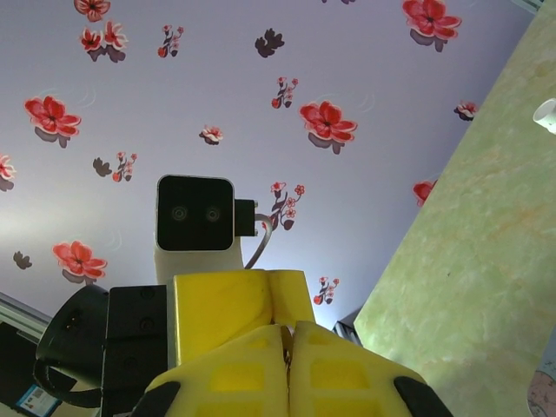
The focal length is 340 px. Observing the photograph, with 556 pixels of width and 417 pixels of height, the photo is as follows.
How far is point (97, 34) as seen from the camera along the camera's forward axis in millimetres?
653

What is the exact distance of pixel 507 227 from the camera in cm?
37.8

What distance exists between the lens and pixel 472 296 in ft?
1.230

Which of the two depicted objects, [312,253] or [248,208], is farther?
[312,253]

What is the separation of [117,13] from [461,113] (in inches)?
27.57

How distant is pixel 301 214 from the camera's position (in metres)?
0.691

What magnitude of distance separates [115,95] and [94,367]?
605 mm

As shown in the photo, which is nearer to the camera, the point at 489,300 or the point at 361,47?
the point at 489,300

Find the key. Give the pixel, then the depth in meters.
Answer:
[286,348], 0.076 meters

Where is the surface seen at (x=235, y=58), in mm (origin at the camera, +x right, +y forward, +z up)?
(-87, 658, 294)

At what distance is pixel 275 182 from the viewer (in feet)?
2.247

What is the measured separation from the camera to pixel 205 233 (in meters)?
0.186

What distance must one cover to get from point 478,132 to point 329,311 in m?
0.437

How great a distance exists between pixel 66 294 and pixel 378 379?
82.5 cm

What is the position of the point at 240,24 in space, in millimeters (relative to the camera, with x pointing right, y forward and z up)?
(-78, 650, 357)

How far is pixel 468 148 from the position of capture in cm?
55.0

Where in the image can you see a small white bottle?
(546, 114)

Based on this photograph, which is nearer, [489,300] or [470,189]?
[489,300]

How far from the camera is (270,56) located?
65.7 cm
